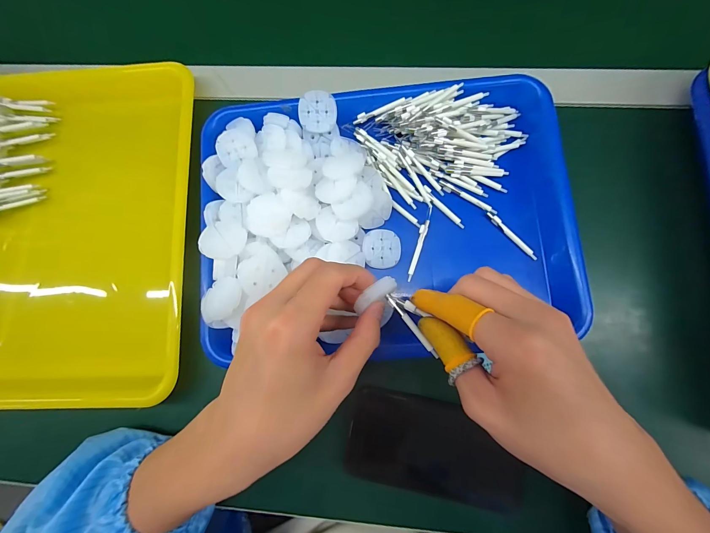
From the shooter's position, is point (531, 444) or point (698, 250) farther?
point (698, 250)

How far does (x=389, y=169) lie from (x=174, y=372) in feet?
0.867

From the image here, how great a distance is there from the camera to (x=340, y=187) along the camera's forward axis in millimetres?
260

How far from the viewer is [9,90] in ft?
1.025

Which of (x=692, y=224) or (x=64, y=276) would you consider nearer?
(x=692, y=224)

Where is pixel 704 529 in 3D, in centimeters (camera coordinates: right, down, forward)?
(19.2, 14.4, 17.1)

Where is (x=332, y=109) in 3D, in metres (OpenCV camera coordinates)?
(-0.021, -0.146, 0.290)

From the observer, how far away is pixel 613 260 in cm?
30.8

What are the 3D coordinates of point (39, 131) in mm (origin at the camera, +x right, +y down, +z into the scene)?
(-326, -139, 321)

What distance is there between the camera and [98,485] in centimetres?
22.3

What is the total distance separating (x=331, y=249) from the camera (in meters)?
0.263

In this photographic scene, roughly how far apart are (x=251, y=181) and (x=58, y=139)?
0.243 meters

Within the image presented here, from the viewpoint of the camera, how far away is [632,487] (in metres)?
0.154

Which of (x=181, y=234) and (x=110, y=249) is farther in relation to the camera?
(x=110, y=249)

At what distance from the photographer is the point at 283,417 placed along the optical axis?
16.9cm

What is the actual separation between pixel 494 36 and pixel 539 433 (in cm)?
85.4

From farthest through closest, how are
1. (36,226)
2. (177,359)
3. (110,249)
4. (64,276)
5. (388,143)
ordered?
(110,249), (64,276), (36,226), (388,143), (177,359)

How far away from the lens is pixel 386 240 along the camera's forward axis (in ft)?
0.936

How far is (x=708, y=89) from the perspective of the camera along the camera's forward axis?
26.7 cm

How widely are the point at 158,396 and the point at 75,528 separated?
8.7 cm

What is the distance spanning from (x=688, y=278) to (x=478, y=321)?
269mm

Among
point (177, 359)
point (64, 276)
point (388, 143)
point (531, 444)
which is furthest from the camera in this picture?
point (64, 276)

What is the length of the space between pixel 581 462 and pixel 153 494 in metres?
0.254
